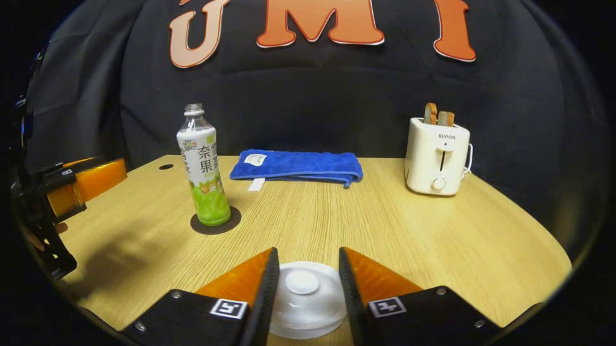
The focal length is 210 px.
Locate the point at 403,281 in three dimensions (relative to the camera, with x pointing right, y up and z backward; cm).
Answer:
(5.1, -6.6, -8.6)

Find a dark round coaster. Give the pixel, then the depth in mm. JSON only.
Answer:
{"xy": [232, 221], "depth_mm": 320}

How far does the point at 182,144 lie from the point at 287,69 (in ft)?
1.44

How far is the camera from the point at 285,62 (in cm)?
51.9

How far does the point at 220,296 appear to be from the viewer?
0.246 feet

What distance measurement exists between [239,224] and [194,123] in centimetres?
19.3

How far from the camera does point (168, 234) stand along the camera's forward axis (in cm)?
26.2

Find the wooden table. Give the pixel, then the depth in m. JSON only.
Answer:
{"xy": [380, 226], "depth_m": 0.303}

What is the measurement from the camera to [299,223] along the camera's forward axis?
0.32m

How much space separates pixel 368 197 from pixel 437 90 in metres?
0.44

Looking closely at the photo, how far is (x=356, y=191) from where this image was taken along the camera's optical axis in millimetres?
435

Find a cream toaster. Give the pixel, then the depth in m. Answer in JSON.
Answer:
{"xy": [437, 154], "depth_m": 0.346}

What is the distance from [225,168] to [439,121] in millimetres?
638

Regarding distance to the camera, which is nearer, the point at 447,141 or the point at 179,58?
the point at 447,141

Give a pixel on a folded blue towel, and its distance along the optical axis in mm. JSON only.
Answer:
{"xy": [297, 164], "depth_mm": 528}

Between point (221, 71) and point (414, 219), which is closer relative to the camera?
point (414, 219)

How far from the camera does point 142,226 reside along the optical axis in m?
0.27

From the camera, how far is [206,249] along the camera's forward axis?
0.796ft

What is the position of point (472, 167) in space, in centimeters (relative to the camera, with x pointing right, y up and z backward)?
(59.1, 1.0, -55.7)

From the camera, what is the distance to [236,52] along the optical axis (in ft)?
1.68

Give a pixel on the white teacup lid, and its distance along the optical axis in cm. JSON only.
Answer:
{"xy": [304, 302], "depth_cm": 10.8}

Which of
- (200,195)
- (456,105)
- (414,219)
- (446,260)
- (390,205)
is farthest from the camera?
(456,105)

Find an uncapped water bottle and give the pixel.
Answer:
[204,166]
